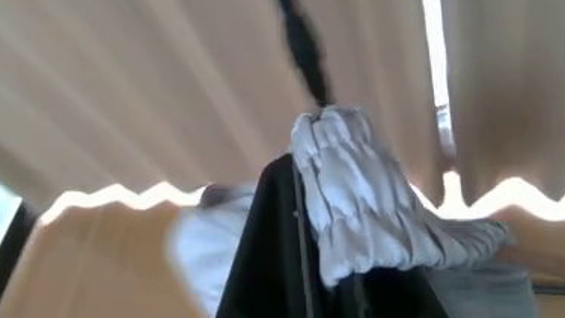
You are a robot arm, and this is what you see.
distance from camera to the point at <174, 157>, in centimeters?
about 131.5 cm
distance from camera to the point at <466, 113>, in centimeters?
about 97.2 cm
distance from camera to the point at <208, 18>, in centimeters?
about 89.4 cm
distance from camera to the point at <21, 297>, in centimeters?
about 153.5 cm
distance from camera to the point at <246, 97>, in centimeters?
about 105.6 cm
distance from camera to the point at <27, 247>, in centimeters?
about 164.5 cm
